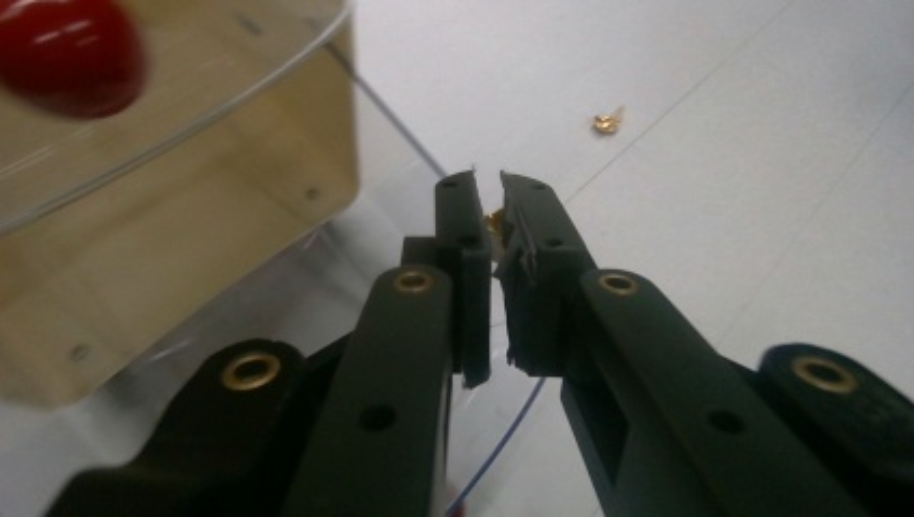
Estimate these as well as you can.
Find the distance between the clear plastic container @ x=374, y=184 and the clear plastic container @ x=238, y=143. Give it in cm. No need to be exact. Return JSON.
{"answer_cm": 6}

